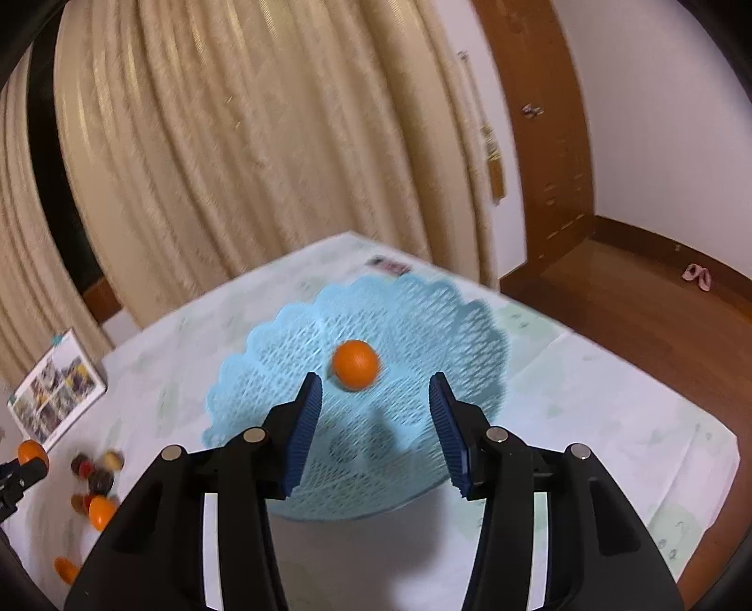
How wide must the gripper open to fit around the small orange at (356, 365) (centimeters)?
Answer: 3.3 cm
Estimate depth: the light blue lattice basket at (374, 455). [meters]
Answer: 0.171 m
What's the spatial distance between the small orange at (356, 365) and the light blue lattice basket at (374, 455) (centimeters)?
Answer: 6.4 cm
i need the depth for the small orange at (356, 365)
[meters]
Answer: 0.203 m
